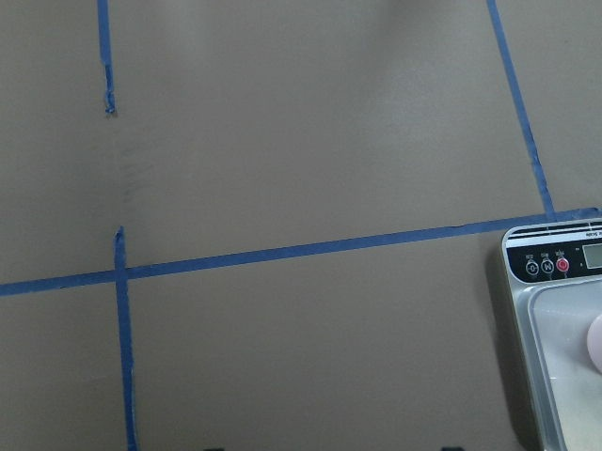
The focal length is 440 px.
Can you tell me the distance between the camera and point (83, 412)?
352 millimetres

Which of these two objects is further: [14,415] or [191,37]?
[191,37]

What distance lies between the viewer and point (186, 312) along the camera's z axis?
1.229ft

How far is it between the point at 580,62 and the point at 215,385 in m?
0.49

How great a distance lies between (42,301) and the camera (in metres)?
0.37

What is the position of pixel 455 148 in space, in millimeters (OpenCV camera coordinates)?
(151, -77, 427)

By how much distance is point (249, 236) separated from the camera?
1.288 ft

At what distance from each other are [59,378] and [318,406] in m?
0.21

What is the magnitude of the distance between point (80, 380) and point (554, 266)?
41.7cm

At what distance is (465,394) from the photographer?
0.38m

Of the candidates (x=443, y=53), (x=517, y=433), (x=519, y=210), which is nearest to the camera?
(x=517, y=433)

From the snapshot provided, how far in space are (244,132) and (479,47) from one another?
0.853 ft

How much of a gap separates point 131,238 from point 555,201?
15.74 inches

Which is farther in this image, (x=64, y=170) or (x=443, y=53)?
(x=443, y=53)

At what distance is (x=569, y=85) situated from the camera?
452 mm

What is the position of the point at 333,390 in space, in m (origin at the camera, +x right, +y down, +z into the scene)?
(0.027, 0.138, 0.372)

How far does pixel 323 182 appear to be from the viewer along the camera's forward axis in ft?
1.34

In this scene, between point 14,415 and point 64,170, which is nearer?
point 14,415

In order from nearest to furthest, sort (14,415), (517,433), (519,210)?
(14,415), (517,433), (519,210)

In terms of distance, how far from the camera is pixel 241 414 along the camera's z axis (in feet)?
1.19

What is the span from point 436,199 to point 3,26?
44.3 centimetres

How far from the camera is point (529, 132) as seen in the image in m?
0.44

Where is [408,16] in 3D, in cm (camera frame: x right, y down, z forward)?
(11.1, -21.9, 45.2)
